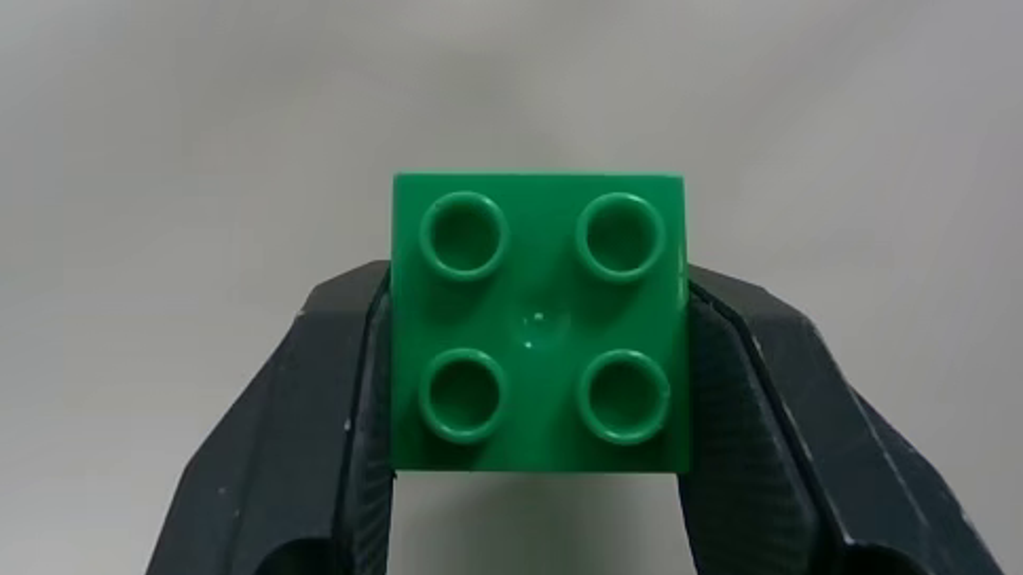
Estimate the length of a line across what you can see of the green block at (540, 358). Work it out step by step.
Physical size ≈ 3.1 cm
Endpoints: (540, 172), (540, 472)
Size in pixels = 472 - 172 = 300 px
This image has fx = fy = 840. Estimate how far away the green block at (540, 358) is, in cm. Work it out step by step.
Distance from the camera = focal length · physical size / size in pixels = 840 · 3.1 / 300 = 8.7 cm
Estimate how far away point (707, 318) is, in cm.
8.3
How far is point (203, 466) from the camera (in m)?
0.066
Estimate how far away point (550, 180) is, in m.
0.089
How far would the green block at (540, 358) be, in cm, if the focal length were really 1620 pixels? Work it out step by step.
Distance from the camera = focal length · physical size / size in pixels = 1620 · 3.1 / 300 = 16.7 cm
